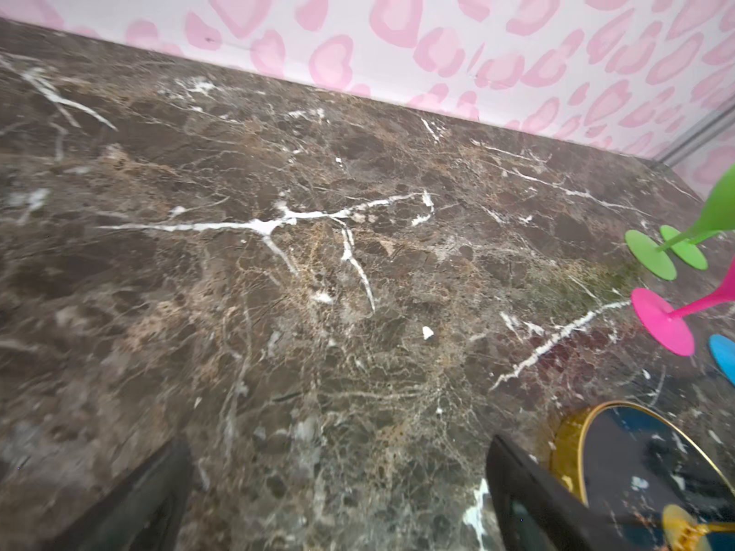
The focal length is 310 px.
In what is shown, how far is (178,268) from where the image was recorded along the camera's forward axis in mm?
183

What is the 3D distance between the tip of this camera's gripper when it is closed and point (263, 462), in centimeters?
8.2

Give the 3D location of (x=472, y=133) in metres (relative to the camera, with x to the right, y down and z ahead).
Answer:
(0.141, -0.183, 0.441)

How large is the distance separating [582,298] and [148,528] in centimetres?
38.0

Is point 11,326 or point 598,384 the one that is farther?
point 598,384

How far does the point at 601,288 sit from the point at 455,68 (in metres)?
0.314

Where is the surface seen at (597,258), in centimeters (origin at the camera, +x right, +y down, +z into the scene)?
(26.6, -1.8, 39.1)

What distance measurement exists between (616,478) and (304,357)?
21.2 centimetres

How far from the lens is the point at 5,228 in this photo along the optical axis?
0.153 metres

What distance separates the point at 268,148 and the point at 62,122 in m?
0.147

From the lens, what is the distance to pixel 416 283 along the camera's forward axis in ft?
0.845

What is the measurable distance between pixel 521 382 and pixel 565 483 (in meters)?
0.062

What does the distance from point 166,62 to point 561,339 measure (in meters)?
0.436

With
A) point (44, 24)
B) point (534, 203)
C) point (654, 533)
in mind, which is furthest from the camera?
point (534, 203)

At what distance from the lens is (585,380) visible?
0.277m

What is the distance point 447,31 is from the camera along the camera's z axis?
0.391m

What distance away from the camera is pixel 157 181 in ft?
0.679

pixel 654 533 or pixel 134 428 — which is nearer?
pixel 134 428

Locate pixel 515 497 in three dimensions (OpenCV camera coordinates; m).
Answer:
(0.038, 0.054, 0.084)

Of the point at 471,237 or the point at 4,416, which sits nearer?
the point at 4,416

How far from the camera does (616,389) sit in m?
0.287

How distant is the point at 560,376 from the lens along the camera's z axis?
0.883 ft

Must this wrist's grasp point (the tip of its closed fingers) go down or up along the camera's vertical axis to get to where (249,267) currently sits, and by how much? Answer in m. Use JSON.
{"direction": "up", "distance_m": 0.056}

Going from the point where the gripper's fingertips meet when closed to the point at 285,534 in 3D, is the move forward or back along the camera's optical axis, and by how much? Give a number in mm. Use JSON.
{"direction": "forward", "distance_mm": 48}

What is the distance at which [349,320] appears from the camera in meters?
0.214

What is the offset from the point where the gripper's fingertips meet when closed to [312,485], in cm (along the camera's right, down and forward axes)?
(-1.8, 5.0, 6.3)

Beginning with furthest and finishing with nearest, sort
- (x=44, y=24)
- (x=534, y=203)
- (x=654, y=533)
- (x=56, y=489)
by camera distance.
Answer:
(x=534, y=203) → (x=44, y=24) → (x=654, y=533) → (x=56, y=489)
